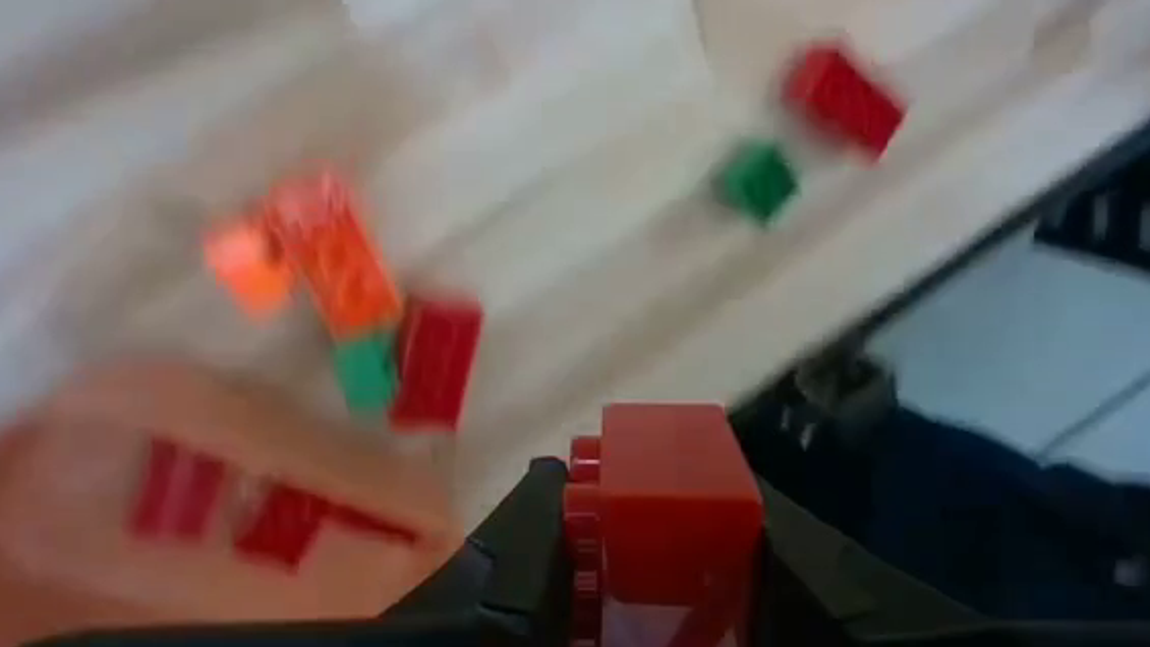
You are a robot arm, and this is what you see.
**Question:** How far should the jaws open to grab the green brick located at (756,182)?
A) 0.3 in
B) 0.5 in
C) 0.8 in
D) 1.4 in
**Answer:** D

